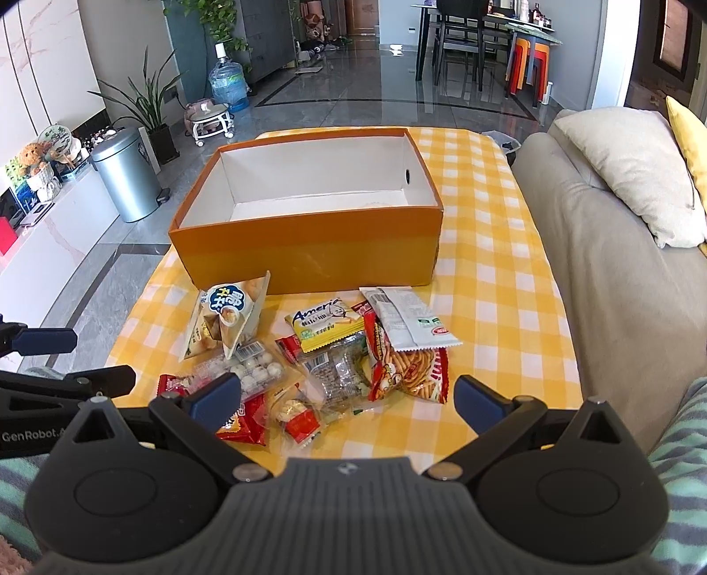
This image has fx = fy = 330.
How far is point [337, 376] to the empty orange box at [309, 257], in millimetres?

Just about 134 mm.

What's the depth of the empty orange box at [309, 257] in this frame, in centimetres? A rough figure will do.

About 35 cm from the camera.

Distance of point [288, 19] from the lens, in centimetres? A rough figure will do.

I'd say 253 cm.

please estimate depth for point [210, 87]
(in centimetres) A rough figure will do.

Looks like 209 cm.

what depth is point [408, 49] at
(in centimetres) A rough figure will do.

Around 347 cm.

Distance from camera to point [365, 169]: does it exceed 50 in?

Nope

